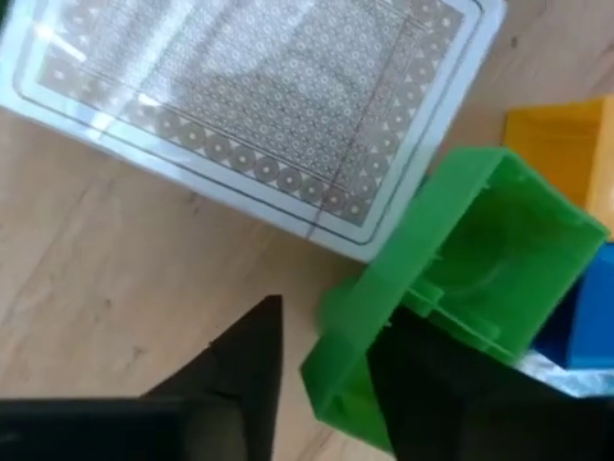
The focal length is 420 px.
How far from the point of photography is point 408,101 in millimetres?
93

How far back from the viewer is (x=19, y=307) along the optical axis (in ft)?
0.34

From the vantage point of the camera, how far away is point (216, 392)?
5.8 cm

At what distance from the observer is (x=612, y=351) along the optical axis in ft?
0.34

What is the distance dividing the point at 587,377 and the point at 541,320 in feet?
0.11

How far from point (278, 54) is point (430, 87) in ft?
0.11

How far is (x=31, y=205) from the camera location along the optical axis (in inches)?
3.90

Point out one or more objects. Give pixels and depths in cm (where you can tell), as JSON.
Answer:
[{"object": "yellow plastic brick", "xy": [605, 154], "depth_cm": 9.1}, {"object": "hollow green plastic brick", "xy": [445, 295]}, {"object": "clear-cased patterned card deck", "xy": [255, 95]}]

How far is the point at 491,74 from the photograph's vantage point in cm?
11.5

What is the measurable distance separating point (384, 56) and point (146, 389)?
10.6cm

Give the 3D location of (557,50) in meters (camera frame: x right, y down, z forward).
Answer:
(0.068, -0.049, 0.117)

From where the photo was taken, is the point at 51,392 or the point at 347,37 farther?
the point at 51,392

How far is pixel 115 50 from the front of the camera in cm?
8.0

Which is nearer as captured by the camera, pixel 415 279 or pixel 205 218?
pixel 415 279

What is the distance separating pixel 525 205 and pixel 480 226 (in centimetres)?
1.1

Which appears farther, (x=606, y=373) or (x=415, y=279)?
(x=606, y=373)

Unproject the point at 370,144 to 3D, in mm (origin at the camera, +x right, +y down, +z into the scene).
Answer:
(14, -19, 94)

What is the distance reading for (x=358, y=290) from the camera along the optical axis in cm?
9.3
